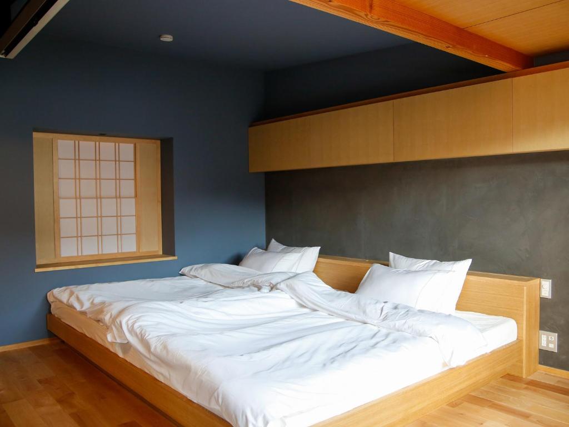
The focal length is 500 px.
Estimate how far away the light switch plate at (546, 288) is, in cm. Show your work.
Endpoints: (546, 278), (545, 298)
Physical span ≈ 13.4 cm
Span in pixels = √((546 - 545)² + (298 - 278)²) = 20 px
Depth = focal length × physical span / span in pixels = 500 × 13.4 / 20 = 335.0 cm
